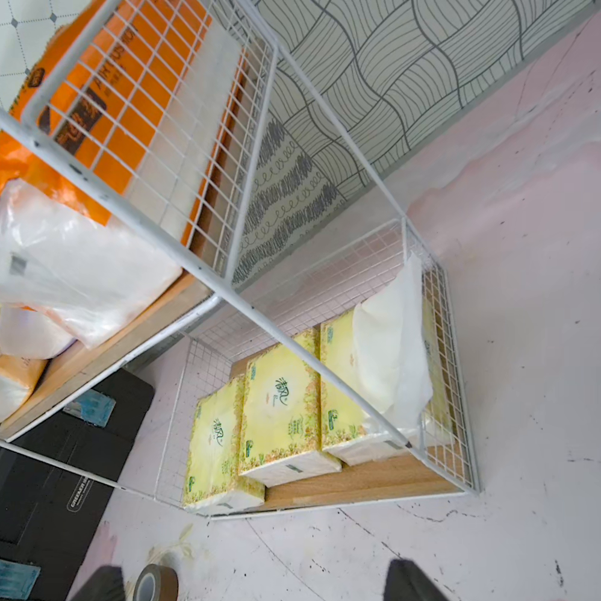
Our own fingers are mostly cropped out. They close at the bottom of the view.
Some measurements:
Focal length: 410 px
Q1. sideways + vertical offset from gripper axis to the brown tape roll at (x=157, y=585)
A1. To center the brown tape roll at (x=157, y=585) on the tool axis, the gripper moves 10.9 cm left and 33.9 cm down.

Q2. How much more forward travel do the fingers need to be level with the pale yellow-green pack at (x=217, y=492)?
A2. That'd be 24.2 cm.

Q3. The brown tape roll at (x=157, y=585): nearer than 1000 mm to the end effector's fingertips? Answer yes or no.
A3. Yes.

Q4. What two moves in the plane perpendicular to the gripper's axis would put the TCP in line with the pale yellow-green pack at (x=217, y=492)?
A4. Move the gripper 3.5 cm left and 21.0 cm down.

